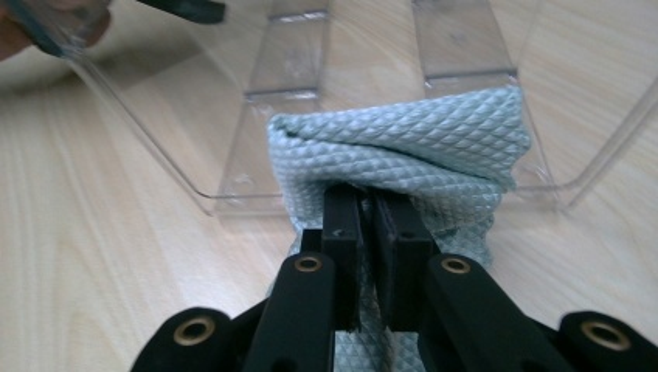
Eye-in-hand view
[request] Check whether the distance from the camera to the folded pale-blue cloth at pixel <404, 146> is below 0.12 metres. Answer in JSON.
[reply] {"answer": true}
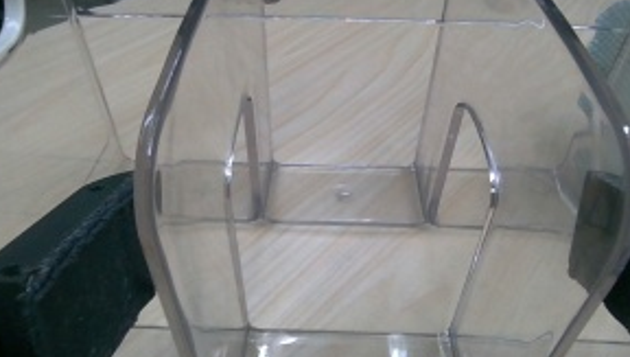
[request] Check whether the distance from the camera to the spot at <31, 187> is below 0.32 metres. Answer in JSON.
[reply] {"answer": true}
